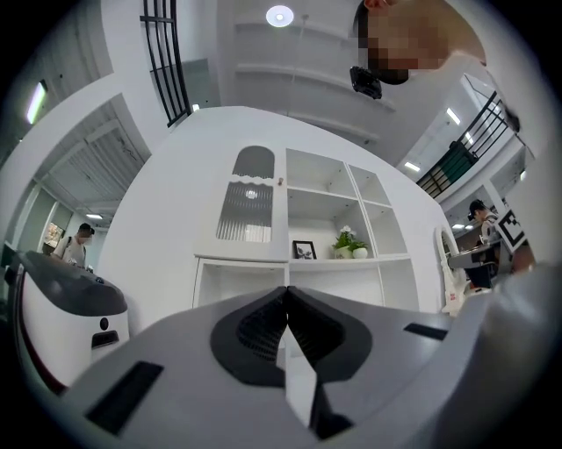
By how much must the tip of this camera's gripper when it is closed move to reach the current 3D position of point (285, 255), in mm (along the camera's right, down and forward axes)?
(-2, 50, 304)

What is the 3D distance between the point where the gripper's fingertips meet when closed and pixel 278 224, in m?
0.354

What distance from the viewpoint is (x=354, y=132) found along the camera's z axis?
3.644 m

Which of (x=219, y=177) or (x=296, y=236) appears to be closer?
(x=219, y=177)

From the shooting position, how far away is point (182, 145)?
1.072 metres

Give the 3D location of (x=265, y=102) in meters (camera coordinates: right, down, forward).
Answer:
(-0.515, -3.436, 2.964)

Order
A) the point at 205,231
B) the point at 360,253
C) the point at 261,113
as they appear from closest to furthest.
the point at 205,231 → the point at 360,253 → the point at 261,113

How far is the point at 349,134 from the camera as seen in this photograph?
371.0 centimetres

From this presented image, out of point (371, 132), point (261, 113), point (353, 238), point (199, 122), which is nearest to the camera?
point (353, 238)

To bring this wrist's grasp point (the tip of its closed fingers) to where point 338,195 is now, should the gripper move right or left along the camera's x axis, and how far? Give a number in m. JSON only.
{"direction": "right", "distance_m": 0.257}

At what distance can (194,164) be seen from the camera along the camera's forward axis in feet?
3.120

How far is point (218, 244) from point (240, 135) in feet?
4.423

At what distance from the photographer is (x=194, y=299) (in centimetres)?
30.7

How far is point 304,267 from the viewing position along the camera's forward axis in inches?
21.19

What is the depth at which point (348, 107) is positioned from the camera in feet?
9.901

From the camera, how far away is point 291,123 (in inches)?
62.50

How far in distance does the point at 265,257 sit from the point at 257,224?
0.386 ft

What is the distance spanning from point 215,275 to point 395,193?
5.769ft

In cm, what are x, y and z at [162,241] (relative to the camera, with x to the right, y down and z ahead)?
(-73.9, 11.1, 63.7)

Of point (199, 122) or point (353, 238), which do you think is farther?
point (199, 122)

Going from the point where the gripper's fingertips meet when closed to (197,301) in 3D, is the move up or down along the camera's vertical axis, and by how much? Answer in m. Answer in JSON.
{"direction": "down", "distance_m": 0.169}

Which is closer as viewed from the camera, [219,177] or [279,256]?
[279,256]

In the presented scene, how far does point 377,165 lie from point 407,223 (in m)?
0.857

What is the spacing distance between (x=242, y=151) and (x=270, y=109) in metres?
3.910

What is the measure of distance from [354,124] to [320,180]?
434.1cm

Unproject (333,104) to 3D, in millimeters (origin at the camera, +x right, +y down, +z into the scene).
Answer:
(1455, -3511, 3009)

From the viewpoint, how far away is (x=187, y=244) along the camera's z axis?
66.0cm
